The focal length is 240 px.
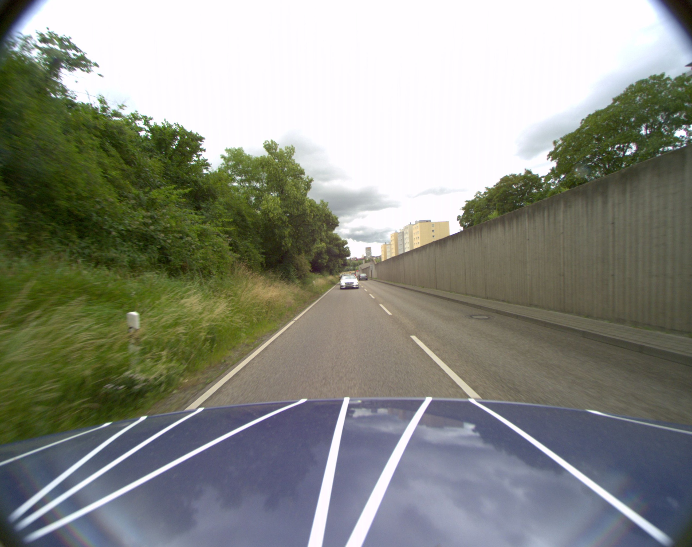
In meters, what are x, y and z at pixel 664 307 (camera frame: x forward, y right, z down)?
(4.51, 5.89, 0.58)

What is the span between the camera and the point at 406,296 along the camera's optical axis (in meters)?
16.2

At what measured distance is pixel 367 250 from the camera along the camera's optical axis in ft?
201

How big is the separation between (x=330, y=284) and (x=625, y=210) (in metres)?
29.1

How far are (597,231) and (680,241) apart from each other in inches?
57.8

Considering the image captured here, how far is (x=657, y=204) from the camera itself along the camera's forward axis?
14.8 feet

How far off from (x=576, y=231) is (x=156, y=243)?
11.5 m

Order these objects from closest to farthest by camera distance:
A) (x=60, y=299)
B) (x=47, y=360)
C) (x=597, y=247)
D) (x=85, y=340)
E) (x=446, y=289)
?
(x=47, y=360) < (x=85, y=340) < (x=60, y=299) < (x=597, y=247) < (x=446, y=289)

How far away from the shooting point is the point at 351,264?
255ft

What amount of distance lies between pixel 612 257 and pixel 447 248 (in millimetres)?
9099

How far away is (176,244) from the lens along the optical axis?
302 inches

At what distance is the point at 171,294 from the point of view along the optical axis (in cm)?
590

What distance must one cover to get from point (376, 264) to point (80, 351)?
51.5 metres

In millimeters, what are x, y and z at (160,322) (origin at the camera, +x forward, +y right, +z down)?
(4227, -3258, 801)

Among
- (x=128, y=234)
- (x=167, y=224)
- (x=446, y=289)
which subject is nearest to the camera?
(x=128, y=234)

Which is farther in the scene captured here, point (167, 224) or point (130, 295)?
point (167, 224)

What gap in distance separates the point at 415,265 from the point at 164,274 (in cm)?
1807

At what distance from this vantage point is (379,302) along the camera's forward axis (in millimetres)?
13546

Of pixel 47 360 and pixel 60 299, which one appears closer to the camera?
pixel 47 360

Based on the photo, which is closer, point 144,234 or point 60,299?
point 60,299

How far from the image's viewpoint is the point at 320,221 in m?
16.1

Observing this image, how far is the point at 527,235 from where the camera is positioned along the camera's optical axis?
25.8ft

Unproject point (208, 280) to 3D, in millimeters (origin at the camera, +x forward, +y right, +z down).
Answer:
(8398, -4794, 156)
